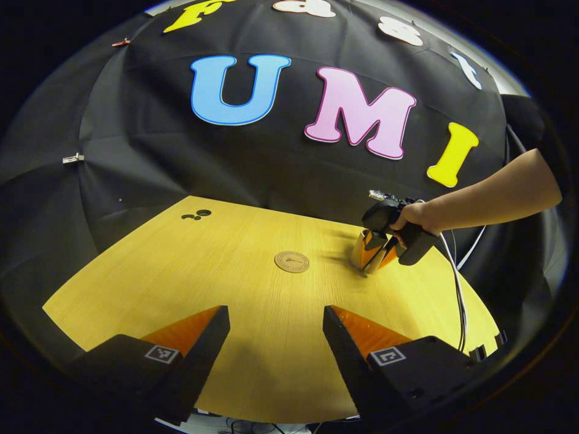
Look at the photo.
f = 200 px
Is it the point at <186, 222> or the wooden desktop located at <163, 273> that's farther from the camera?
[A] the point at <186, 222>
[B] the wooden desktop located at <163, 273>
A
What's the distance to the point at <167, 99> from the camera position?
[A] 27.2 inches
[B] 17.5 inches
B
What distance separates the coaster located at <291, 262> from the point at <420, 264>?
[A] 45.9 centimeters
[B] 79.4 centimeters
A
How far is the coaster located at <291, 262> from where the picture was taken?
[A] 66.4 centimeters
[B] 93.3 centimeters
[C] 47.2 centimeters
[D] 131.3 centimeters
C
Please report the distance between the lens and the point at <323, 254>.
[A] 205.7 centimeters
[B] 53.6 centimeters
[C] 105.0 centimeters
B
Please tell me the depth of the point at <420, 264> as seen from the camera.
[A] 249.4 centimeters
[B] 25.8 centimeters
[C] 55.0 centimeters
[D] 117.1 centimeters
C
